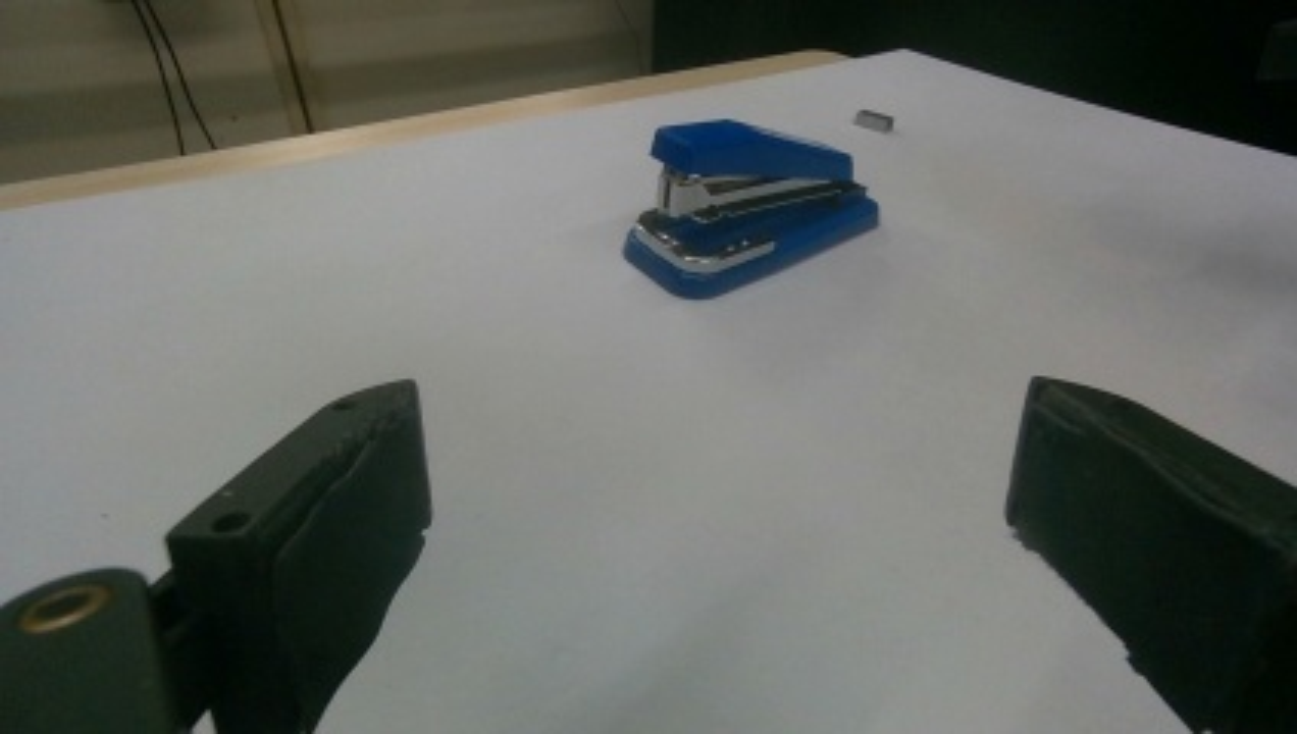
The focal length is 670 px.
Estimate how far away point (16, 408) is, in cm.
21.6
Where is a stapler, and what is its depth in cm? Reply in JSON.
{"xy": [763, 203], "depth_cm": 30.2}
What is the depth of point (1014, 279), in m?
0.31
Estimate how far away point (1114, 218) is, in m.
0.37
